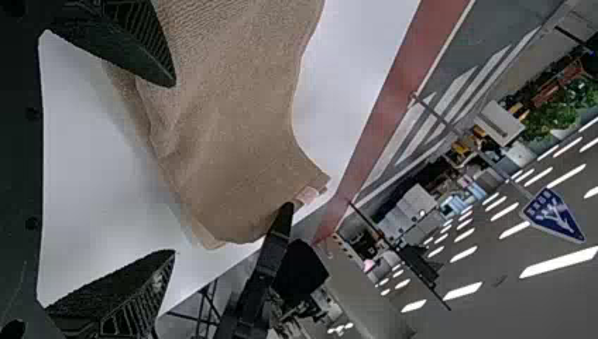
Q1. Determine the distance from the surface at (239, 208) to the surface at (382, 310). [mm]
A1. ~6709 mm.

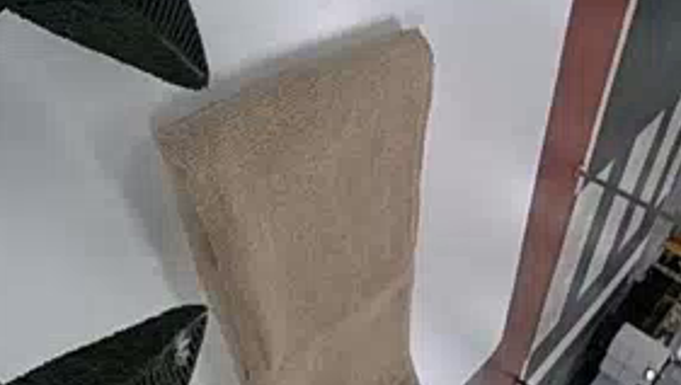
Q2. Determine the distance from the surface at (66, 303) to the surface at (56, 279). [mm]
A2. ~16 mm.

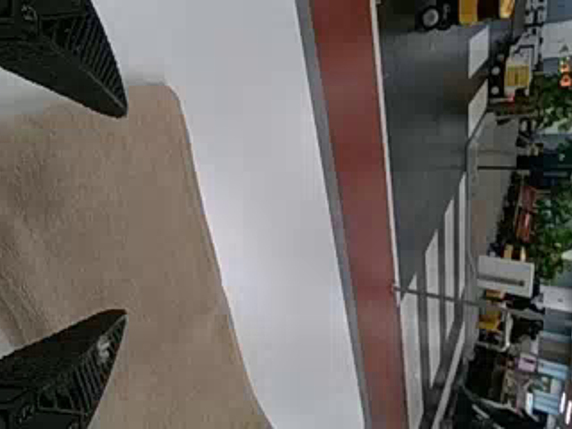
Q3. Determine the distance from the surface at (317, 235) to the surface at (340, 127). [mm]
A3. ~1999 mm.

